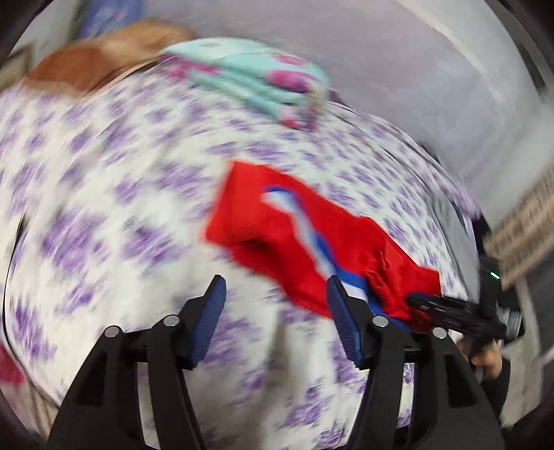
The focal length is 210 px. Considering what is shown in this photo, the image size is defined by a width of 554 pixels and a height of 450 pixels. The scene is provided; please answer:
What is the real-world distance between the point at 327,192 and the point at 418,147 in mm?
686

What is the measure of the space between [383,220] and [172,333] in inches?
17.46

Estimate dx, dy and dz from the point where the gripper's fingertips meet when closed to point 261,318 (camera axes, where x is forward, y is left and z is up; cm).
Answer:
(4.2, 1.1, -4.3)

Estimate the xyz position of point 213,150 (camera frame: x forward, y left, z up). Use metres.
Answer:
(0.287, 0.089, 0.112)

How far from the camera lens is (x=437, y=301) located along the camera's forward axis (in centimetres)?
24.6

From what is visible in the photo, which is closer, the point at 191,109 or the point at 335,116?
the point at 191,109

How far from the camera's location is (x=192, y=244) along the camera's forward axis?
7.46 inches

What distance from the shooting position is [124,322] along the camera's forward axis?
119mm

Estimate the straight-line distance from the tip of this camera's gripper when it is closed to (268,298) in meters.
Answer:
0.06

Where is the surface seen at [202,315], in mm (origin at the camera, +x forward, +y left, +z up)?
(79, 30, -36)

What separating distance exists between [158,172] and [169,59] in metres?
0.41

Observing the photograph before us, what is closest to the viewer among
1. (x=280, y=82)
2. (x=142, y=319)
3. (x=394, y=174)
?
(x=142, y=319)

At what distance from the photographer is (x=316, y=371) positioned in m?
0.16

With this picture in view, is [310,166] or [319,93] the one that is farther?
[319,93]

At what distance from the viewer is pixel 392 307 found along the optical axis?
253mm

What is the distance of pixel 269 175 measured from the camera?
22.2 cm

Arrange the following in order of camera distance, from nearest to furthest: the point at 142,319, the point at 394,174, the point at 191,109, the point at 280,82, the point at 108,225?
the point at 142,319 < the point at 108,225 < the point at 191,109 < the point at 280,82 < the point at 394,174

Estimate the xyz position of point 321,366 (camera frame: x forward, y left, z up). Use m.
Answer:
(0.168, -0.045, -0.132)

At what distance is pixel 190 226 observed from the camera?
20.0cm

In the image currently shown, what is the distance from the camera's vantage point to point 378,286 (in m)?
0.26

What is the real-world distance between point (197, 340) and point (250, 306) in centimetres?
11.1

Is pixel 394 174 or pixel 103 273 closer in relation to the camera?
pixel 103 273

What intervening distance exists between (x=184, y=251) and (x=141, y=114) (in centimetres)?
25.0

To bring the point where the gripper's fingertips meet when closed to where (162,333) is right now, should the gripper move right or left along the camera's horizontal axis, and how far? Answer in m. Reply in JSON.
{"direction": "left", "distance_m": 0.042}

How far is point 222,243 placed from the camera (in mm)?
204

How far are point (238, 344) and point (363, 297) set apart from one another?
0.573ft

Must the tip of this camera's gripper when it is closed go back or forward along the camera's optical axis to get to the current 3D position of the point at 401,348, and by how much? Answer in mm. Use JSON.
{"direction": "back", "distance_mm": 74}
